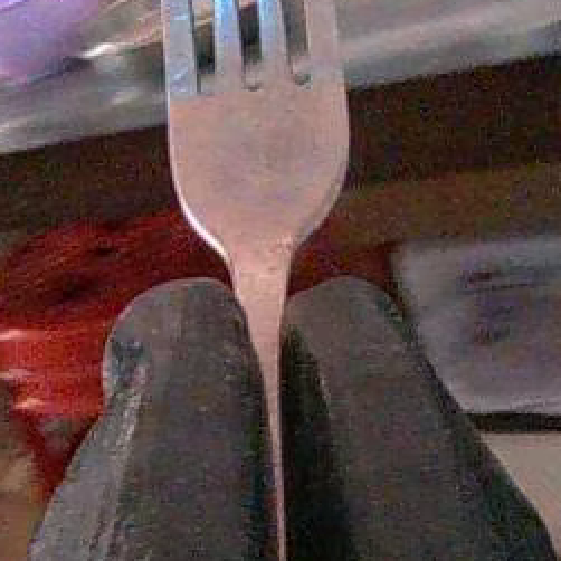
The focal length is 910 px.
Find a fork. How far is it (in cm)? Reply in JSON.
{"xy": [258, 132], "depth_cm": 11.6}
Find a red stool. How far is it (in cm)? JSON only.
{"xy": [59, 293], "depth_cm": 94.2}
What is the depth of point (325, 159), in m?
0.11
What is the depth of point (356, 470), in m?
0.07
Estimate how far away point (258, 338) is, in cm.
10.0
